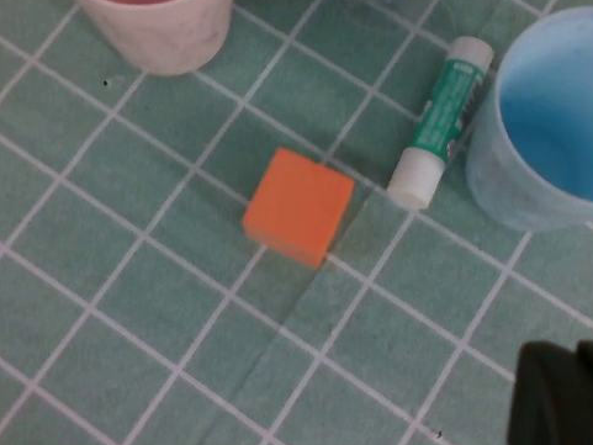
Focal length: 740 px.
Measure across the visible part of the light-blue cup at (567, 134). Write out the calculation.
Physical size: about 9.2 cm
Edge pixels: (567, 10), (567, 227)
Apparent size = 227 - 10 = 217 px
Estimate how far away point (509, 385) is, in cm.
34.2
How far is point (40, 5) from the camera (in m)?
0.383
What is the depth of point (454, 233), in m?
0.357
